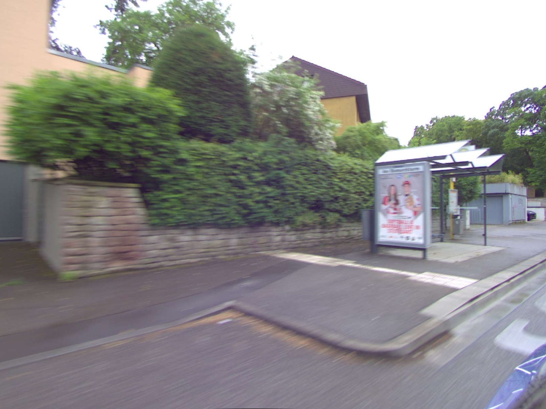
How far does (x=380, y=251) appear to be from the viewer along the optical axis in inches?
373

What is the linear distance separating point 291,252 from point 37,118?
632 centimetres

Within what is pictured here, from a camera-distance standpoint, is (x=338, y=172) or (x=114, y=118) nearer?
(x=114, y=118)

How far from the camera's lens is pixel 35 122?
6.17m

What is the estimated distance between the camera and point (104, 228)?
6.27 meters

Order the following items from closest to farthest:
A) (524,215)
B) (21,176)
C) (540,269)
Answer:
1. (540,269)
2. (21,176)
3. (524,215)

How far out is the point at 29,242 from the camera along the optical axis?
9103 millimetres

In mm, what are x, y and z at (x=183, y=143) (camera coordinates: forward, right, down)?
(7349, -1974, -1298)

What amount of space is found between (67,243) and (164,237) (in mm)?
1840

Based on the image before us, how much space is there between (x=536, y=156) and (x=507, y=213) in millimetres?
31239

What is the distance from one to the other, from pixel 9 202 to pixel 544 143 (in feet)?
180

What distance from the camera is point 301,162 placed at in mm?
9882

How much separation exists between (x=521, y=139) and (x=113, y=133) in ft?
172

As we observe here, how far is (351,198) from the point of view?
11.5 m

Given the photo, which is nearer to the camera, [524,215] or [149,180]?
[149,180]

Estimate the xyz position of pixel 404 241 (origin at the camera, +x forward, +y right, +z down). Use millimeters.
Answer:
(8687, 3295, 898)

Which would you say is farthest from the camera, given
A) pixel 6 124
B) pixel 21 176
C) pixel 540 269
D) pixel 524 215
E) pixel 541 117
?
pixel 541 117

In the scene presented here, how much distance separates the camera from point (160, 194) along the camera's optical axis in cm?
714

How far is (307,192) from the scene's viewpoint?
387 inches

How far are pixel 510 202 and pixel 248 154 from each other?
1016 inches

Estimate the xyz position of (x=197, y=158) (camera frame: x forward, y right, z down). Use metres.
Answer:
(7.51, -1.70, -0.99)

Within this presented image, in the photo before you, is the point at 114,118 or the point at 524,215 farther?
the point at 524,215

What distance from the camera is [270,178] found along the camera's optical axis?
8805 mm
